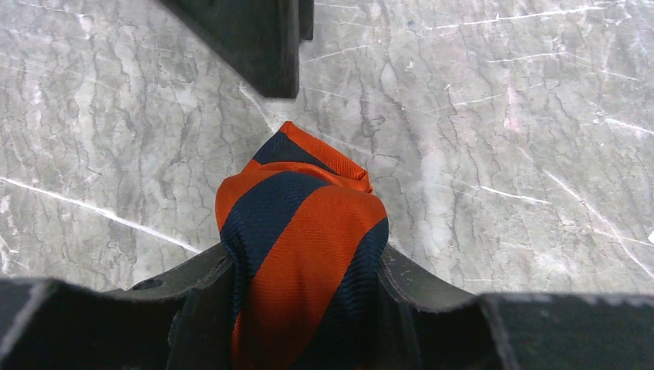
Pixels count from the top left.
Operator: Find the depth of the spot at (36, 257). Measure in centimeters. No need to be exact. Don't use digits.
Robot: Sixteen centimetres
Operator: I'd like the distance from the camera to the spot at (575, 141). Measure in centimeters. No need to be exact. Don't use digits.
Robot: Sixteen centimetres
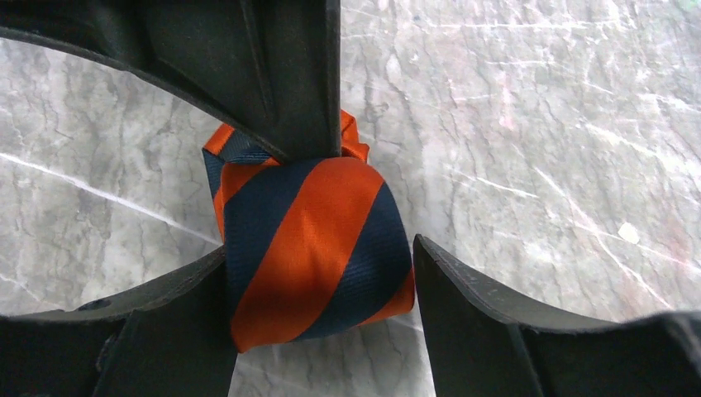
Operator: Find the depth of the spot at (25, 244). Measure in centimeters. No need to be exact. Don't use digits.
Robot: Fifteen centimetres
Operator: I'd like the distance from the camera to the spot at (566, 68). Measure in centimeters. No need to be exact. Don't use digits.
Robot: Nineteen centimetres
